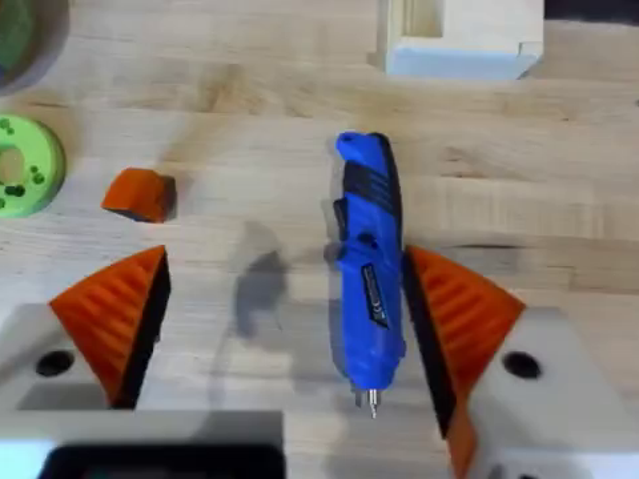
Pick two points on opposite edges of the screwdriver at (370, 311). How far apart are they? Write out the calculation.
Physical size ~ 23.0 cm
Opposite edges: (365, 133), (374, 417)
Apparent size = sqrt((374 - 365)**2 + (417 - 133)**2) = 284 px
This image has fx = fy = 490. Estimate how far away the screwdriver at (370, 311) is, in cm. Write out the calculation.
Distance from the camera = focal length * physical size / apparent size = 490 * 23.0 / 284 = 39.7 cm
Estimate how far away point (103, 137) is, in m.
0.43
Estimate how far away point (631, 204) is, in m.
0.41
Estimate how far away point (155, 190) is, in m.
0.38
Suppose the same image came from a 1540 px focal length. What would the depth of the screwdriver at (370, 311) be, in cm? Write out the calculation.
Distance from the camera = focal length * physical size / apparent size = 1540 * 23.0 / 284 = 124.7 cm
